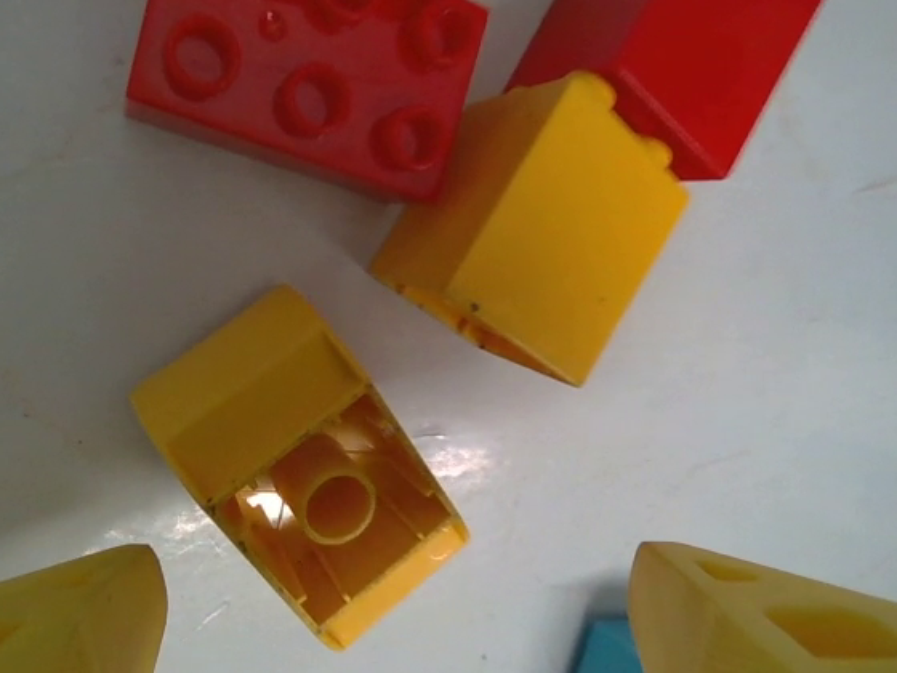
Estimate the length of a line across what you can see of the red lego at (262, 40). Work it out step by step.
Actual size ≈ 4.7 cm
Edges: (148, 5), (463, 102)
Size in pixels = √((463 - 148)² + (102 - 5)²) = 330 px
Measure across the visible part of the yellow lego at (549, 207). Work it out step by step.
Actual size ≈ 5.1 cm
Edges: (467, 339), (613, 105)
Size in pixels = √((613 - 467)² + (339 - 105)²) = 276 px
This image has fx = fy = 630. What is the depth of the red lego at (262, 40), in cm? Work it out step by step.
Distance = focal length · actual size / size in pixels = 630 · 4.7 / 330 = 9.0 cm
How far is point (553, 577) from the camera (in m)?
0.155
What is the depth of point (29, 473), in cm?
10.4
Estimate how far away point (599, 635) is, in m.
0.157
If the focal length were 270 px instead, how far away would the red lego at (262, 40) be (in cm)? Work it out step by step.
Distance = focal length · actual size / size in pixels = 270 · 4.7 / 330 = 3.8 cm
